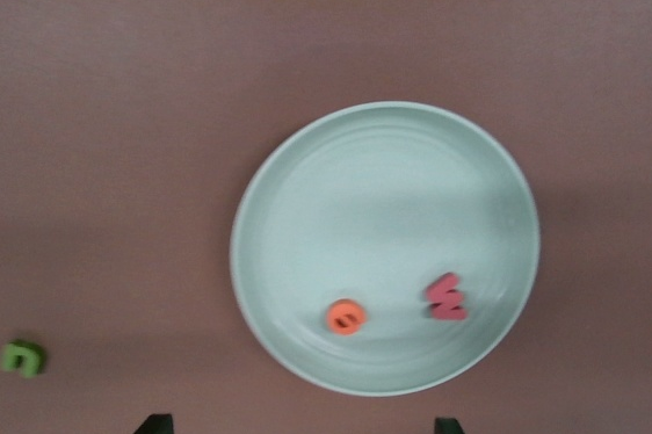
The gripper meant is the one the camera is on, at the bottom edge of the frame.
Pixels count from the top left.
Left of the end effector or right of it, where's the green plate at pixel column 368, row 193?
I'd say right.
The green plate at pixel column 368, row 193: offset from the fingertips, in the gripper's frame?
The gripper should go 1.3 inches to the right, 3.6 inches up and 5.7 inches forward.
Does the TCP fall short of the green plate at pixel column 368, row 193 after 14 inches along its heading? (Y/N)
N
